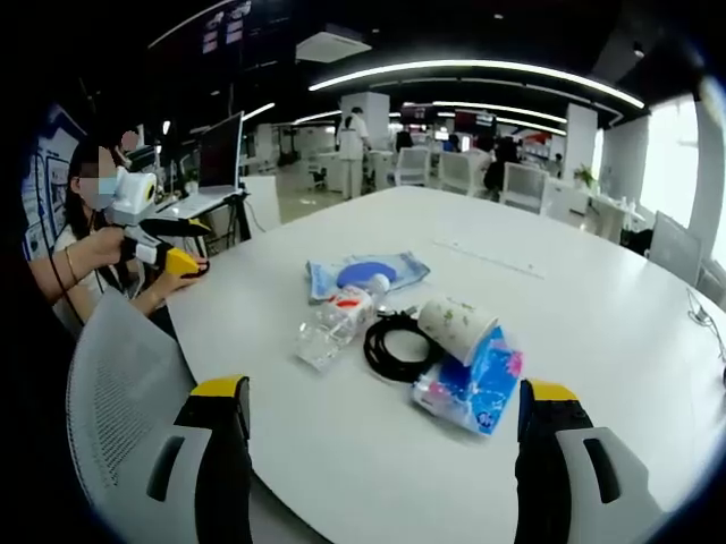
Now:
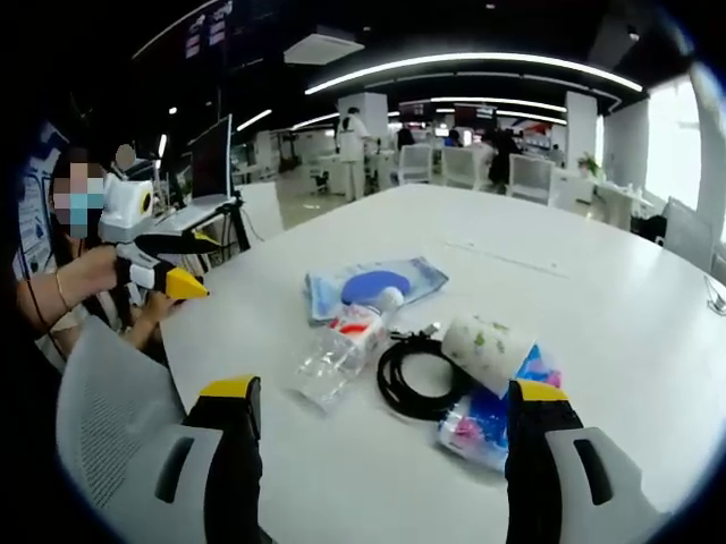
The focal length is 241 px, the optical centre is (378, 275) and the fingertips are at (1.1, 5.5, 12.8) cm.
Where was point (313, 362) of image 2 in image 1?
[310, 332]
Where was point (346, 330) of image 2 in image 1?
[341, 304]
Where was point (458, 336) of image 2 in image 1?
[432, 313]
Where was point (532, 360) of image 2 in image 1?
[496, 339]
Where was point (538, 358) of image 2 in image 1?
[501, 338]
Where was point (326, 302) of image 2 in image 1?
[323, 285]
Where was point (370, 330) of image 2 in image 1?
[361, 306]
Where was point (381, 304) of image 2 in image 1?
[371, 287]
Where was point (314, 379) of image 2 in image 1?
[311, 345]
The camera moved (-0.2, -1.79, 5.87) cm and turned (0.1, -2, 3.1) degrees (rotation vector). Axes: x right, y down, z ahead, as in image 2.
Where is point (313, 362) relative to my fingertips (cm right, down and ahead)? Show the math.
Match in image 1: (310, 332)
Lens distortion: too large to triangulate
Estimated depth ~ 24.1 cm
Right of the camera ~ -7.0 cm
Down from the camera ~ 9.3 cm
From the fingertips = (right, down, depth) - fingertips = (-7.0, 9.3, 24.1) - (1.1, 5.5, 12.8) = (-8.1, 3.8, 11.3) cm
If I closed now, would that point be between the fingertips? no
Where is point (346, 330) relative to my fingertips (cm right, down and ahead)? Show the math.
Match in image 1: (341, 304)
Lens distortion: small
Without the rotation = (341, 304) rotated by (-0.1, 2, -3.1) degrees = (351, 306)
Shift in y = 306 - 330 = -24 px
Pixels from centre = 306 - 275 = 31 px
Depth = (focal length * move down - pixels from centre * move ahead) / shift = (241 * (-1.79) - 31 * 5.87) / (-24) = (-431.39 - 181.97) / (-24) = -613.36 / (-24) = 25.6 cm
Right of the camera = (x - centre x) * depth / focal length = (346 - 378) * 25.6 / 241 = -3.4 cm
Down from the camera = (y - centre y) * depth / focal length = (330 - 275) * 25.6 / 241 = 5.8 cm
From the fingertips = (right, down, depth) - fingertips = (-3.4, 5.8, 25.6) - (1.1, 5.5, 12.8) = (-4.5, 0.3, 12.8) cm
If I closed now, would that point be between the fingertips? no
